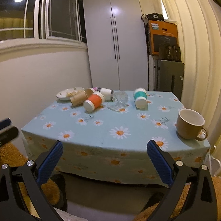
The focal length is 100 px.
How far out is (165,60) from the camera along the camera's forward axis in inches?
40.56

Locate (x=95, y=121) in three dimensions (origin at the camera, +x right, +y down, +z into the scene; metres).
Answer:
(-0.058, 0.043, 0.409)

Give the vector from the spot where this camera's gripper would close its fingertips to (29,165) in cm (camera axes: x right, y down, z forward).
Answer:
(-5.7, 0.4, -7.3)

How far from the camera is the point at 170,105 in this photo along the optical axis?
1.546 ft

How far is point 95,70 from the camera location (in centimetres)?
176.8

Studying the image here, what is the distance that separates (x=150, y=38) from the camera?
1.13 meters

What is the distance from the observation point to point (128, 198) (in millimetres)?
433

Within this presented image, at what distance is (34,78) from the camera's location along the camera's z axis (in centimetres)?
68.2

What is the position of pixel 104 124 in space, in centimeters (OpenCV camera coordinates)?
(-2.1, 5.1, 38.6)

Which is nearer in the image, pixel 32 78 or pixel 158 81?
pixel 32 78

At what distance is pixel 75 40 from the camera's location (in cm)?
123.5

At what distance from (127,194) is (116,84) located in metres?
1.67

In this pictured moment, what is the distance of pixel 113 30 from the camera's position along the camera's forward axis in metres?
1.36

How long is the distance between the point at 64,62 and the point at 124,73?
3.284 ft

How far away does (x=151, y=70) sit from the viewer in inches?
58.62

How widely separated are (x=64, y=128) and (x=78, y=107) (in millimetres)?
181

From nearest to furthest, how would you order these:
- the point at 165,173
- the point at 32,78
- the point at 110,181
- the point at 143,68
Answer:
1. the point at 165,173
2. the point at 110,181
3. the point at 32,78
4. the point at 143,68

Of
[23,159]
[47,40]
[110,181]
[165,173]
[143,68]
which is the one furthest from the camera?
[143,68]

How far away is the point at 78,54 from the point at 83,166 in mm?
1547

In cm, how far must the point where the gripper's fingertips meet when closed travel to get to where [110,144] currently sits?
17.7

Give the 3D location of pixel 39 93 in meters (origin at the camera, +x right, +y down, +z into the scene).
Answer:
(-0.630, -0.153, 0.769)

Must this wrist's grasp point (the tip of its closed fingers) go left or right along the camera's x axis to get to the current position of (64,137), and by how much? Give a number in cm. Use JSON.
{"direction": "left", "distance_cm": 15.0}

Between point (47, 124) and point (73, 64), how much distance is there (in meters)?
1.15

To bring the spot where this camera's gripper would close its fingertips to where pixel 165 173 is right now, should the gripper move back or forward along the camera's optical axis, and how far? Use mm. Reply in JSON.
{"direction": "back", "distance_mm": 62}

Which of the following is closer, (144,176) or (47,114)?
(144,176)

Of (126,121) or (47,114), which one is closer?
(126,121)

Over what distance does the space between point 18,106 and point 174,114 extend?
38.30 inches
